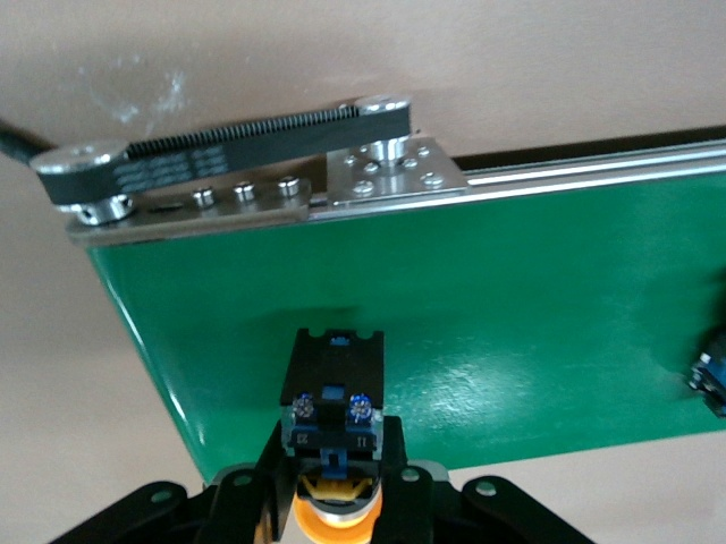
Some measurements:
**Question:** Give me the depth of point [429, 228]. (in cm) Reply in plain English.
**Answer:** The camera sees point [429, 228] at a depth of 15.0 centimetres.

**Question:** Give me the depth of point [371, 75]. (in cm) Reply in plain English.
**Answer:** The camera sees point [371, 75] at a depth of 18.7 centimetres.

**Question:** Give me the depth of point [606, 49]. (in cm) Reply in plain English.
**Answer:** The camera sees point [606, 49] at a depth of 19.1 centimetres.

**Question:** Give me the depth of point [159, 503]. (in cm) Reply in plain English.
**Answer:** The camera sees point [159, 503] at a depth of 10.5 centimetres.

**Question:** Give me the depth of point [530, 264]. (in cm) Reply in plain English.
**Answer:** The camera sees point [530, 264] at a depth of 16.2 centimetres.

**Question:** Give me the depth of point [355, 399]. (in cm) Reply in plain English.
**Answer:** The camera sees point [355, 399] at a depth of 12.2 centimetres.

